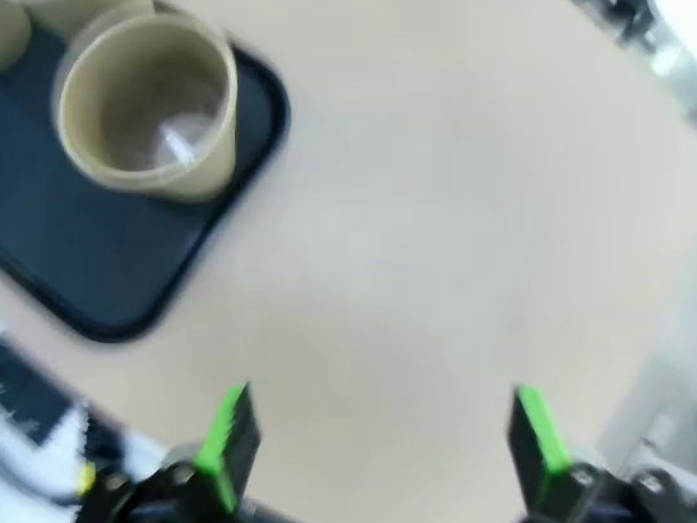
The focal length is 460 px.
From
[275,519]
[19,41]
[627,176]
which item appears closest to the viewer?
[19,41]

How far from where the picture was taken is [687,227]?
0.440m

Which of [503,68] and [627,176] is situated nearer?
[503,68]

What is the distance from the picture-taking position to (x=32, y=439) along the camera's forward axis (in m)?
0.438

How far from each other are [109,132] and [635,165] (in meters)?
0.486

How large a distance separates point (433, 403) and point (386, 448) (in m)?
0.057

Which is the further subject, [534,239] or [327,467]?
[534,239]

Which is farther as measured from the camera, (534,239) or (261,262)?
(534,239)

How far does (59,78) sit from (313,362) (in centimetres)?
32.3

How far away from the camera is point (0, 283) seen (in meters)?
0.307

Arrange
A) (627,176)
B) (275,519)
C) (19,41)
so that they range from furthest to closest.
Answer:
1. (627,176)
2. (275,519)
3. (19,41)

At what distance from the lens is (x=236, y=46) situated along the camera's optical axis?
33.9 centimetres

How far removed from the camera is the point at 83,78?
0.618 ft

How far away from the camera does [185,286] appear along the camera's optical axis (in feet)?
1.119

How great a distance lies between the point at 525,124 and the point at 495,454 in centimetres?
31.3

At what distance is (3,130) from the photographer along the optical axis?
30.5cm

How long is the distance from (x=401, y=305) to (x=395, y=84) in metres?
0.186

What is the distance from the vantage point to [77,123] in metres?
0.192

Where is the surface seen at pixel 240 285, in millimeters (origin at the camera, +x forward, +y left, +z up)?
(350, 83, -18)

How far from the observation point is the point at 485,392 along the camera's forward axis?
0.392 metres

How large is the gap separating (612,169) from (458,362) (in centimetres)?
25.5

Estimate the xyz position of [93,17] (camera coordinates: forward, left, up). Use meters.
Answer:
(0.224, 0.157, 0.149)

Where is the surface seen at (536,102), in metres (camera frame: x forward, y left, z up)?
(0.395, -0.177, 0.152)
